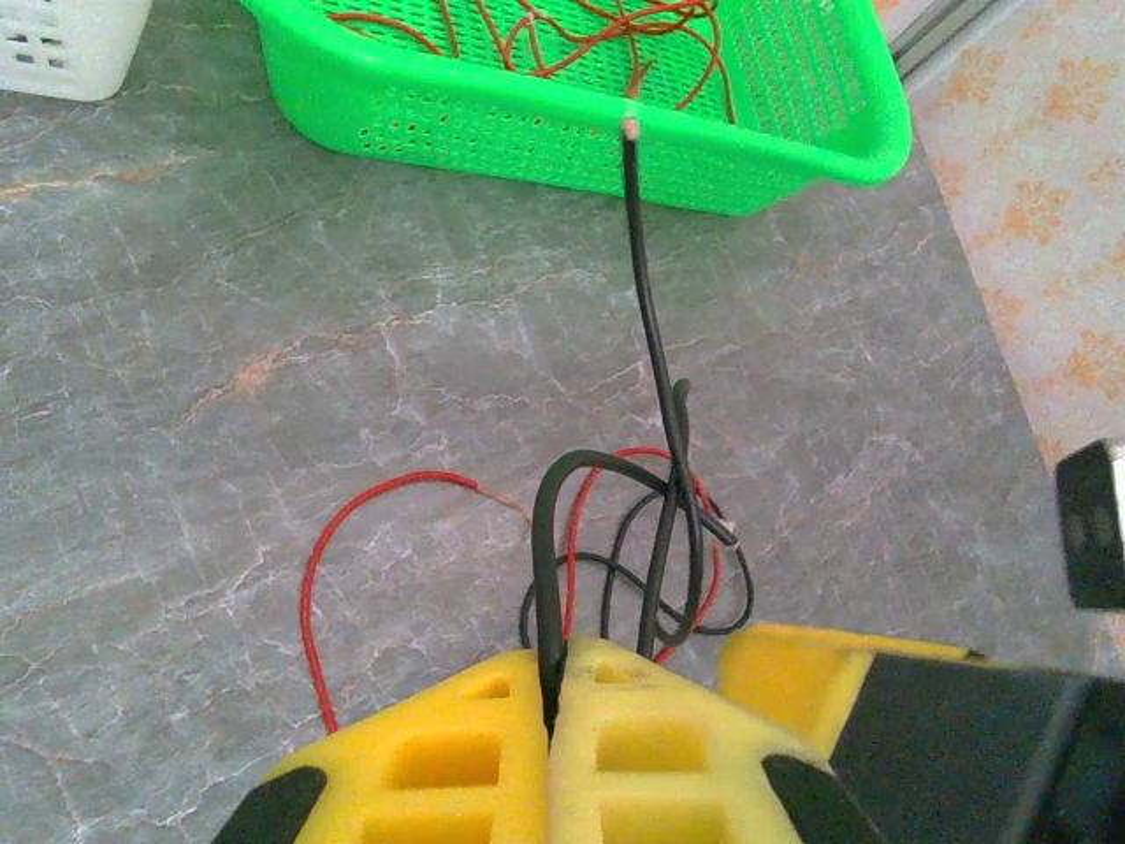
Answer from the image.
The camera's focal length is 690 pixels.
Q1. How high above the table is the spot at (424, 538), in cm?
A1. 0.0 centimeters

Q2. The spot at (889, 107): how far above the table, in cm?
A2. 9.6 centimeters

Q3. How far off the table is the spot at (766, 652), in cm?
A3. 16.3 centimeters

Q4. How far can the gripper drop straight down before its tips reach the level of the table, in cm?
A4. 19.9 centimeters

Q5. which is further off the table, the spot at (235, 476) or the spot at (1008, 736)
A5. the spot at (1008, 736)

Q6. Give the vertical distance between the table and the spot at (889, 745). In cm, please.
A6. 18.8 centimeters

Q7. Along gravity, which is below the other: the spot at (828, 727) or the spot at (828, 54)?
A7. the spot at (828, 54)

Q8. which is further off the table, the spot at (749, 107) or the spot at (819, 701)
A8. the spot at (819, 701)

